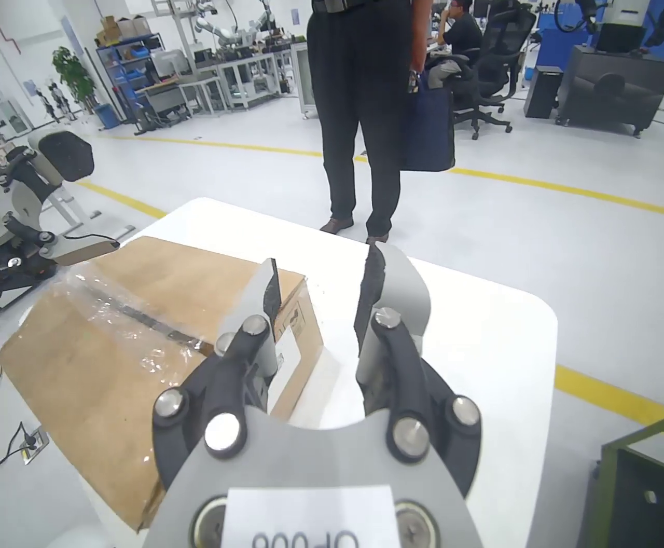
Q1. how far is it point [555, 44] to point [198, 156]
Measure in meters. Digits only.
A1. 4.084

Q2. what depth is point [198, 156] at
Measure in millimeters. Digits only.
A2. 2919

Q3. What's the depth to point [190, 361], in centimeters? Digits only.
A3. 21.8

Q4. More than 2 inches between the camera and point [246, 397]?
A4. yes

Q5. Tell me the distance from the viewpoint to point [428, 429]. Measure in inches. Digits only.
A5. 2.4

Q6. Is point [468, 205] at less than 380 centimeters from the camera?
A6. yes

